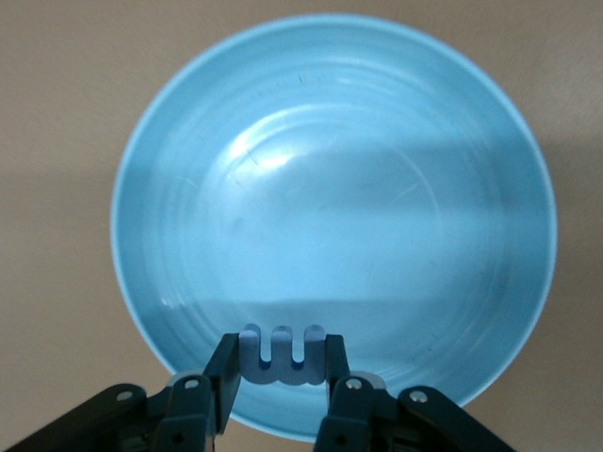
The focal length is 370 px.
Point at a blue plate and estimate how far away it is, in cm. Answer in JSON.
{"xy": [189, 141], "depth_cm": 17.6}
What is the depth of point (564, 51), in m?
0.159
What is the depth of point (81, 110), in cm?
18.8
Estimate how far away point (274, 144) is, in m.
0.177
